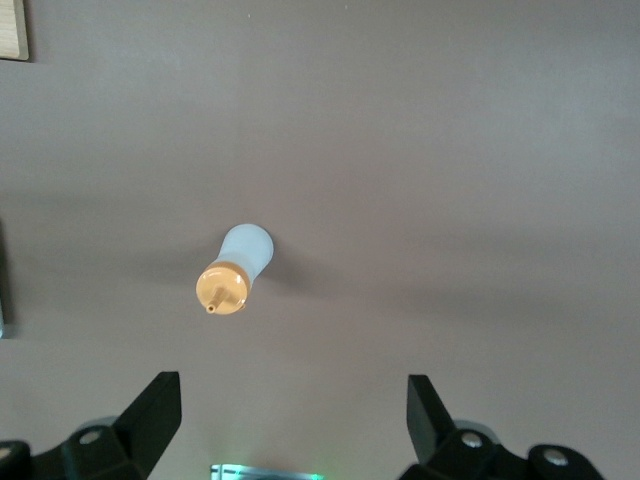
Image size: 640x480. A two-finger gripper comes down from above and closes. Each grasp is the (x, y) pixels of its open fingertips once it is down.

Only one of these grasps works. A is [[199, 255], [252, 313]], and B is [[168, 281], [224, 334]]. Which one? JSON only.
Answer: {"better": "A", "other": "misses"}

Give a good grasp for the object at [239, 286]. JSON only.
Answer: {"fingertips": [[200, 260], [258, 301]]}

